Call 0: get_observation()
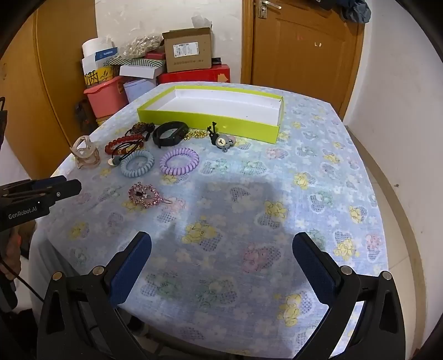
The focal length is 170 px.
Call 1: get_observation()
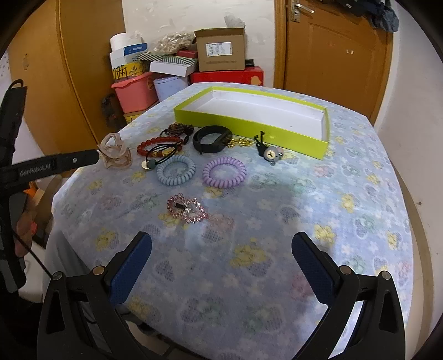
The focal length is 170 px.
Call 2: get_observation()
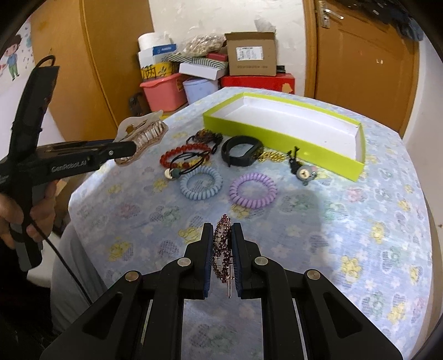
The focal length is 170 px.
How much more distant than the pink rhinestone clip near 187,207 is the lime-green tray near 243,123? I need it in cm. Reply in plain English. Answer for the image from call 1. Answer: Roughly 7.6 cm.
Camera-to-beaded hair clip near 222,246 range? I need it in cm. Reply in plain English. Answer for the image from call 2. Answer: Maybe 10.5 cm.
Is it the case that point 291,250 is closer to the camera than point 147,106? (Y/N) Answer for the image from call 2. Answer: Y.
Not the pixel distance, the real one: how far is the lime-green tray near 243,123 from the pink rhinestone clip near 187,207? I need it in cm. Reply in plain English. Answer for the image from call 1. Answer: I get 15.8 cm.
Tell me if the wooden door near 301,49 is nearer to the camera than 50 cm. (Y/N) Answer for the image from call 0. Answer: N.
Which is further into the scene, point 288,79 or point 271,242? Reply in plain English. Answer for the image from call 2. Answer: That's point 288,79.
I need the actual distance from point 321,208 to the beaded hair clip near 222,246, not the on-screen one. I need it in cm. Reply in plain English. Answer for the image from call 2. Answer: Straight line: 12.9 cm.
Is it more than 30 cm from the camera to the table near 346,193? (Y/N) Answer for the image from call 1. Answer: N.
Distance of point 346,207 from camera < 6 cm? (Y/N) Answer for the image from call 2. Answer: N.
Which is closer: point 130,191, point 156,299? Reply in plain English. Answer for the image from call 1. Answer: That's point 156,299.
